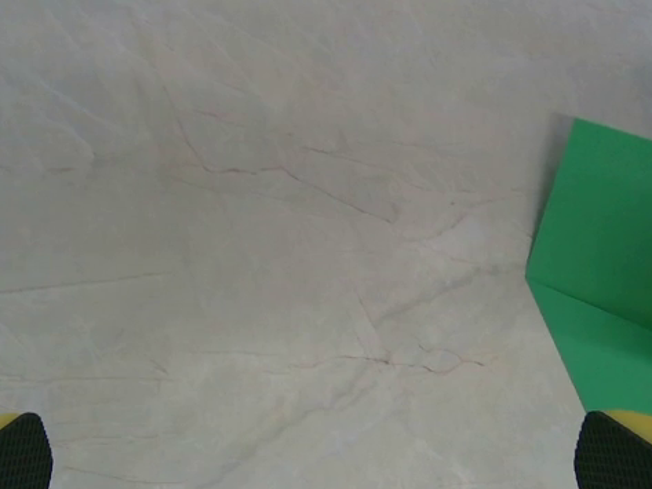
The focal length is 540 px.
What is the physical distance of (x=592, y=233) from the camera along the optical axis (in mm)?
308

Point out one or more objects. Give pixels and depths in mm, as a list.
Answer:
- paper (629, 265): 312 mm

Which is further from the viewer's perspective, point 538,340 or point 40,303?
point 538,340

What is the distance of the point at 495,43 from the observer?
31.1cm

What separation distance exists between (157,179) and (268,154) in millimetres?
52

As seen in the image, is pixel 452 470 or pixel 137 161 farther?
pixel 452 470

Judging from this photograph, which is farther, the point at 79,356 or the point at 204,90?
the point at 204,90

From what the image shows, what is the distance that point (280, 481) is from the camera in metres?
0.23

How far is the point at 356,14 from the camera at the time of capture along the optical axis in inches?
11.18

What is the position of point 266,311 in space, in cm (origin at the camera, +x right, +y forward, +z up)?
(-2.6, 23.9, -3.0)

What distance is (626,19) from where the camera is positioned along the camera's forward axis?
351 millimetres

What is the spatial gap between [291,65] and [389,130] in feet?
0.19

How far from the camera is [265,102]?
258 millimetres

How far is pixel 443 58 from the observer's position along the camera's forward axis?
0.30m

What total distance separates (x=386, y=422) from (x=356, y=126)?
5.62 inches

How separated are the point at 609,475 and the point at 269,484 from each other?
16.9 centimetres

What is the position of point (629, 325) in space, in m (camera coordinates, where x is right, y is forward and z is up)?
(0.167, 0.304, -0.045)

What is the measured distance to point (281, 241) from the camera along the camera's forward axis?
247 mm
